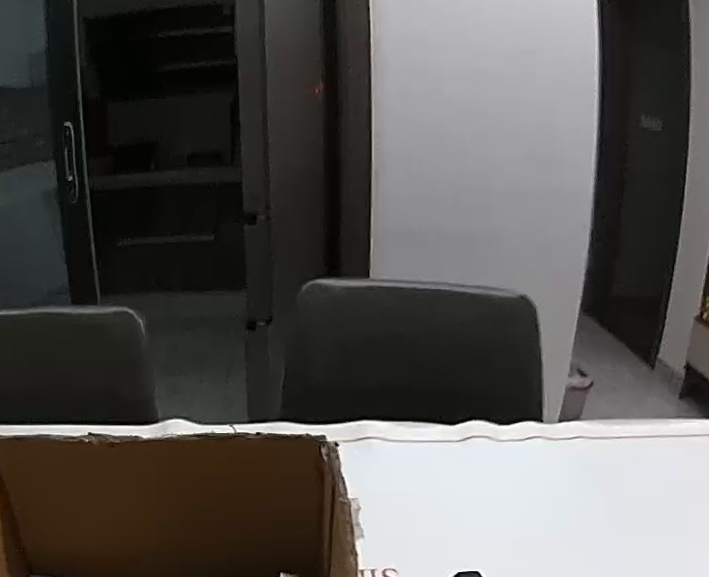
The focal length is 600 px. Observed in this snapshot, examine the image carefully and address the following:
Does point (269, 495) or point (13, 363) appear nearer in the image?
point (269, 495)

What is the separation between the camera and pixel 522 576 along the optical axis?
0.444 meters

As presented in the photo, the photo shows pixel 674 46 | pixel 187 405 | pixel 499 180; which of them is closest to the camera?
pixel 499 180

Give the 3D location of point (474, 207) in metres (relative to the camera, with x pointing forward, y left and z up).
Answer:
(1.480, -0.304, 0.211)

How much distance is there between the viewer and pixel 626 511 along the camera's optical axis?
534mm

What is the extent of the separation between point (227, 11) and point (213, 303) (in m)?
1.712

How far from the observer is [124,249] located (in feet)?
10.848

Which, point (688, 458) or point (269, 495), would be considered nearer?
point (269, 495)

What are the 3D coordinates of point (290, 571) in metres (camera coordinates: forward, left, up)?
(0.381, 0.042, -0.197)

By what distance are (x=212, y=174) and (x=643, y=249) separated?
2.416 meters

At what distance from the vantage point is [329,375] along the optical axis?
0.842 metres

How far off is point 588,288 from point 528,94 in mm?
2495

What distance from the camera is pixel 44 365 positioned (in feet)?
2.297

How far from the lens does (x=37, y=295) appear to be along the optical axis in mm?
1526

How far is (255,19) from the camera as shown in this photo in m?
1.520

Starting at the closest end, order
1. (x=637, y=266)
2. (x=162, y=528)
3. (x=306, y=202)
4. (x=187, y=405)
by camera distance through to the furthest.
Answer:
(x=162, y=528) → (x=306, y=202) → (x=187, y=405) → (x=637, y=266)

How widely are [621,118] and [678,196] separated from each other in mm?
745

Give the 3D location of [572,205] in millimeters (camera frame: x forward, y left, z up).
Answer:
(1506, -577, 239)

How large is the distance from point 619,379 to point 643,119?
145.0 cm

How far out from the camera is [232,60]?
319.0 cm

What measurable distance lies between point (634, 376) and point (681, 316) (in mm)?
394

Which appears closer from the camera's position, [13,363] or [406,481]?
[406,481]

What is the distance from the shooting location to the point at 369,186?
1431 millimetres
